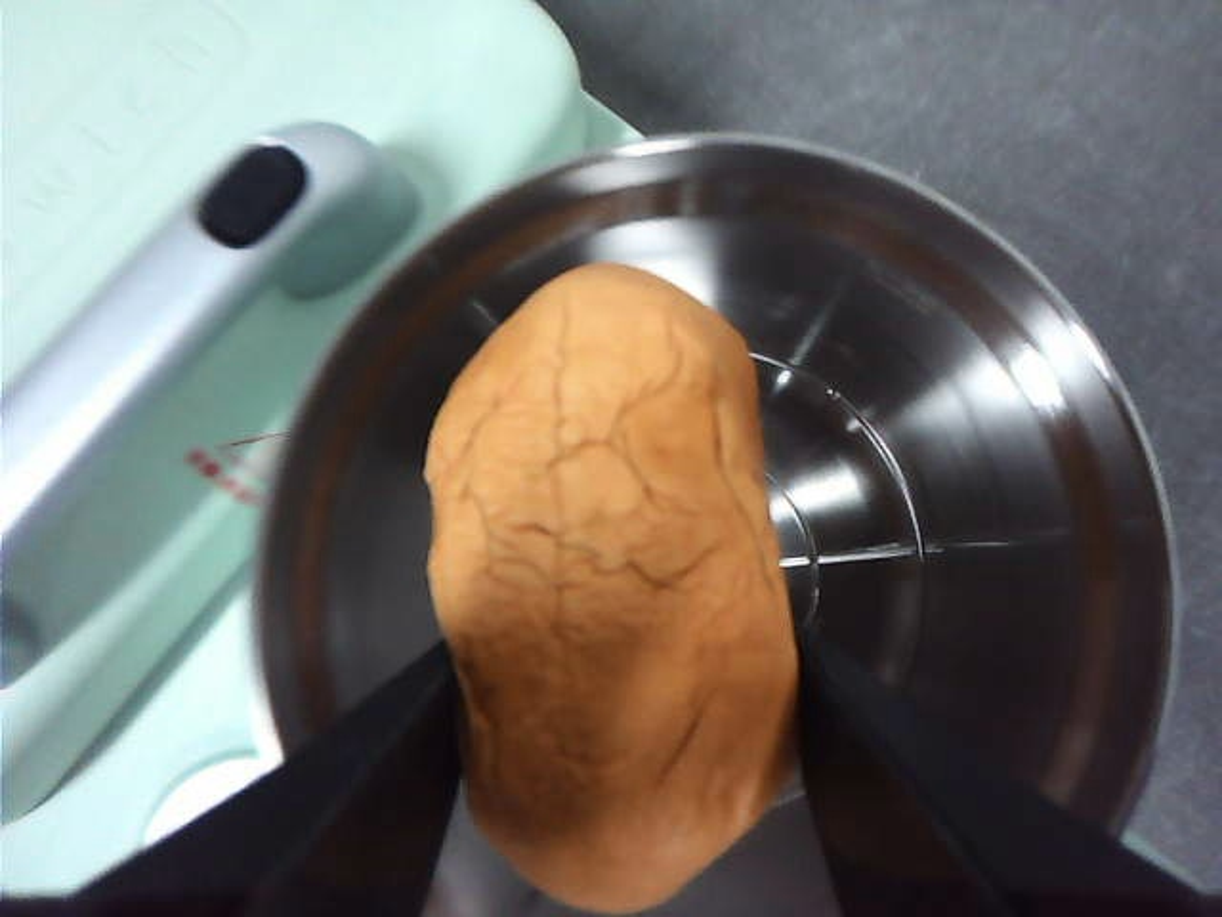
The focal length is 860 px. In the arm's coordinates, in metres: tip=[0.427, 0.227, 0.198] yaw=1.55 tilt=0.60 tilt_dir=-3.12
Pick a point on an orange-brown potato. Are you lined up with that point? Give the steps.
Orange-brown potato: pixel (613, 572)
Where the gripper would land if lowered straight down: (633, 662)
Offset right in the picture ≈ -0.002 m
Offset up in the picture ≈ 0.012 m
Picture right, in the arm's axes = (cos(yaw), sin(yaw)) = (cos(1.55), sin(1.55)) = (0.021, 1.000)
Picture up, in the arm's axes = (-sin(yaw), cos(yaw)) = (-1.000, 0.021)
Move = offset right × picture right + offset up × picture up = -0.002 × (0.021, 1.000) + 0.012 × (-1.000, 0.021) = (-0.012, -0.002) m
New position = tip + move = (0.427, 0.227) + (-0.012, -0.002) = (0.415, 0.225) m
Length of the move = √((-0.012)² + (-0.002)²) = 0.012 m
Lined up (within 0.02 m)? 0.012 < 0.02, so yes
